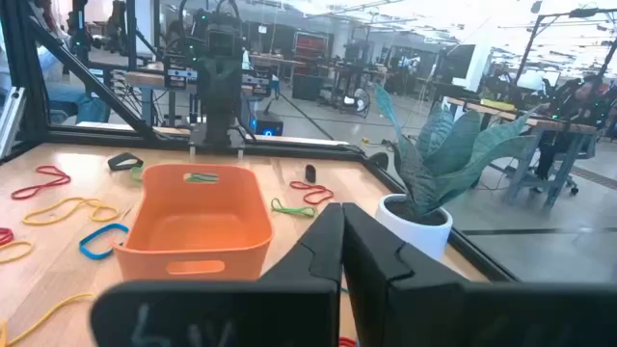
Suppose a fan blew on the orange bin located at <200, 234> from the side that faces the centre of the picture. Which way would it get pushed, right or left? left
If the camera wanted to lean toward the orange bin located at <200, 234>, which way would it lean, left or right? left
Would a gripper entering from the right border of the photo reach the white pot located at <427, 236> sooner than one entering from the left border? yes
